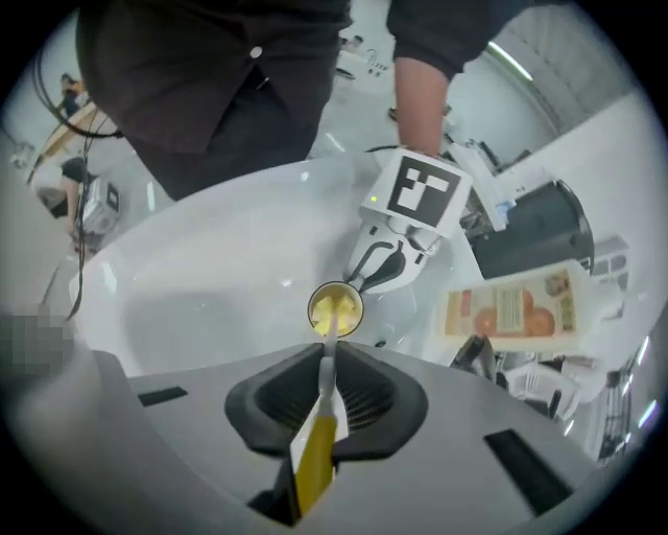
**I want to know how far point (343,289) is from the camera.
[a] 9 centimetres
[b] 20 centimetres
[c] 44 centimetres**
b

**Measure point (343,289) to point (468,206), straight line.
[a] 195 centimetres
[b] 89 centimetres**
b

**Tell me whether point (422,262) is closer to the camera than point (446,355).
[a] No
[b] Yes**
b

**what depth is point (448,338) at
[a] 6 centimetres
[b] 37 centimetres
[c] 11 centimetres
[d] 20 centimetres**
d

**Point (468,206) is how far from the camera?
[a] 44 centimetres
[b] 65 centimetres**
b

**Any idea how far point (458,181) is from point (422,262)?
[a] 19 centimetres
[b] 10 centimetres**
b

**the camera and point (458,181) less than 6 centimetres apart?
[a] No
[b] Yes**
a

